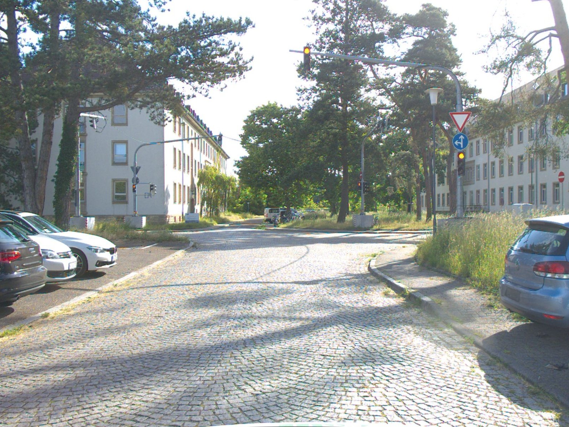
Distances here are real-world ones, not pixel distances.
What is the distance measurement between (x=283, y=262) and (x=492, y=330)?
9441 millimetres

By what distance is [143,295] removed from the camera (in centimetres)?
1043

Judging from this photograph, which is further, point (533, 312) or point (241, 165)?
point (241, 165)

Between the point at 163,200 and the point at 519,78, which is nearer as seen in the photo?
the point at 519,78

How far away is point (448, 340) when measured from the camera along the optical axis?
699cm

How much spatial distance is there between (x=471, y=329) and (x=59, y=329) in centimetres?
547

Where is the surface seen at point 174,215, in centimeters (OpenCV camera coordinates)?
(-1124, 21, 5884)

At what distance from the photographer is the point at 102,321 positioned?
8186mm

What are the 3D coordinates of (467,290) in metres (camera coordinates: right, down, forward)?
(3.25, 1.31, 10.17)

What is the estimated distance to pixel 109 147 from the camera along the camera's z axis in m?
54.3

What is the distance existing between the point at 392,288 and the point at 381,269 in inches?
121

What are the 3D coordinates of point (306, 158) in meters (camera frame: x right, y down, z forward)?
(1.89, -4.60, 50.53)

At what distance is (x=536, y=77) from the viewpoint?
86.3 feet

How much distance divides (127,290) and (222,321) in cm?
412

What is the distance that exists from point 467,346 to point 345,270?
329 inches

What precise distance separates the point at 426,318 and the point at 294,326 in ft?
7.20

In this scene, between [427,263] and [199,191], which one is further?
[199,191]

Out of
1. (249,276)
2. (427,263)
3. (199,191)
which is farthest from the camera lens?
(199,191)

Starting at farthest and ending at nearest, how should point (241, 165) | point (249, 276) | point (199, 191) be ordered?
point (199, 191) → point (241, 165) → point (249, 276)

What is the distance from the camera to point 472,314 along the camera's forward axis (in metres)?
8.48

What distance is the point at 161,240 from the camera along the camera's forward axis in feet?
86.3

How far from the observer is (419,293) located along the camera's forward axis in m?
9.83

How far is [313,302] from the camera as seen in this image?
9650 millimetres
